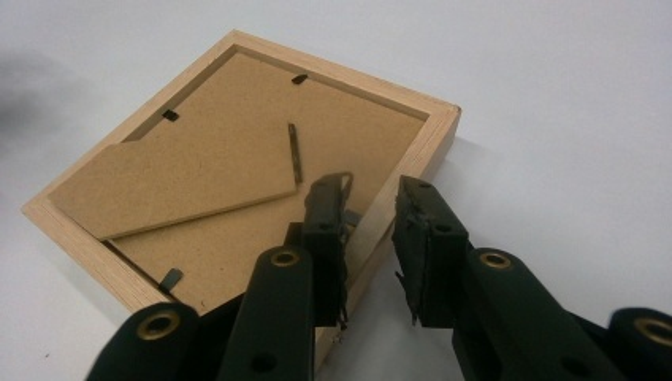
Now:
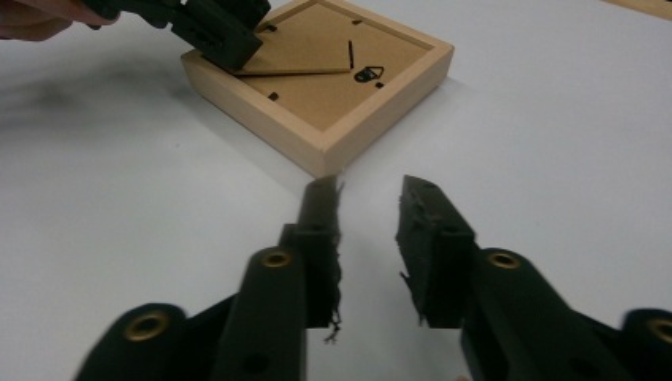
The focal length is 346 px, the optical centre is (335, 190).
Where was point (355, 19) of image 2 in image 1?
[297, 75]
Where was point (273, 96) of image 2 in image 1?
[172, 276]
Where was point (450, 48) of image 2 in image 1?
[456, 113]
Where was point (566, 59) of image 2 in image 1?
[623, 68]
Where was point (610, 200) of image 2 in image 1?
out of view
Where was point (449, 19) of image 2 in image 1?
[436, 28]
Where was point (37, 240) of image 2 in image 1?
out of view
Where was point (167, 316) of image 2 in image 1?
on the gripper
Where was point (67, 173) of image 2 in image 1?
out of view
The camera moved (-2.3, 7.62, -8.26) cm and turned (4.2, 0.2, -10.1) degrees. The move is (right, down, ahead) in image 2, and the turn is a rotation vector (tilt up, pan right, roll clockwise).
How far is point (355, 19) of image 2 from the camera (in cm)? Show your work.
Same point in image 1: (297, 75)
Lens distortion: small
Without the rotation = (297, 75) rotated by (-4.2, -0.2, 10.1) degrees = (315, 98)
Disparity in y = 98 - 19 = 79 px
Pixels from centre = 98 - 190 = -92 px
Depth = (focal length * move down - pixels from centre * move ahead) / disparity = (346 * 7.62 - (-92) * (-8.26)) / 79 = (2636.52 - 759.92) / 79 = 1876.6 / 79 = 23.8 cm
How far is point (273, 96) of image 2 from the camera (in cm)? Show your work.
Same point in image 1: (172, 276)
Lens distortion: small
Without the rotation = (172, 276) rotated by (-4.2, -0.2, 10.1) degrees = (152, 273)
Disparity in y = 273 - 96 = 177 px
Pixels from centre = 273 - 190 = 83 px
Depth = (focal length * move down - pixels from centre * move ahead) / disparity = (346 * 7.62 - 83 * (-8.26)) / 177 = (2636.52 - (-685.58)) / 177 = 3322.1 / 177 = 18.8 cm
